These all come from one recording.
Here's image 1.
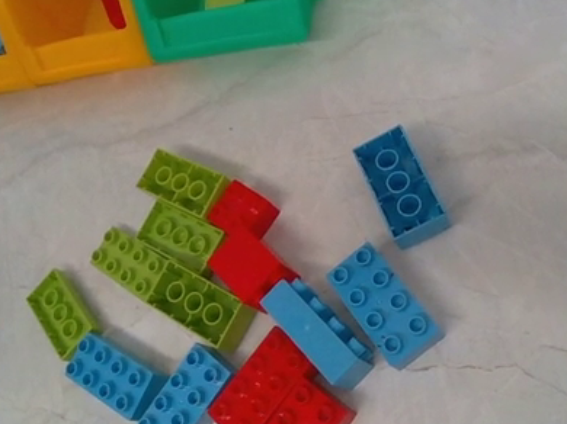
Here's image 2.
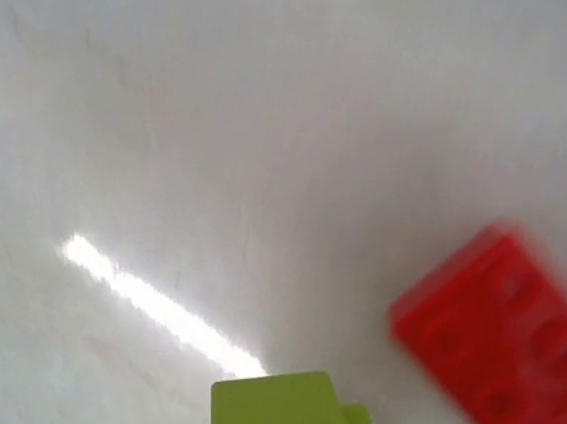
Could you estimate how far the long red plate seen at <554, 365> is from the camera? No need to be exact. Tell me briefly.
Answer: Approximately 11 centimetres.
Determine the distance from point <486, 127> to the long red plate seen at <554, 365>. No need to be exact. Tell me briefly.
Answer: Looks like 5 centimetres.
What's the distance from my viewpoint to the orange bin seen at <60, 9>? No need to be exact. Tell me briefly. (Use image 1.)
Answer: Maybe 50 centimetres.
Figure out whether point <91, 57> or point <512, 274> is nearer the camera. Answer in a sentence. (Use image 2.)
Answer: Point <512, 274> is nearer.
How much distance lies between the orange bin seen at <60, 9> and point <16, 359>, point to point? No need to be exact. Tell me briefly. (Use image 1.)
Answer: About 29 centimetres apart.
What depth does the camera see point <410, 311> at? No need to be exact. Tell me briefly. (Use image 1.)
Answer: Close to 29 centimetres.
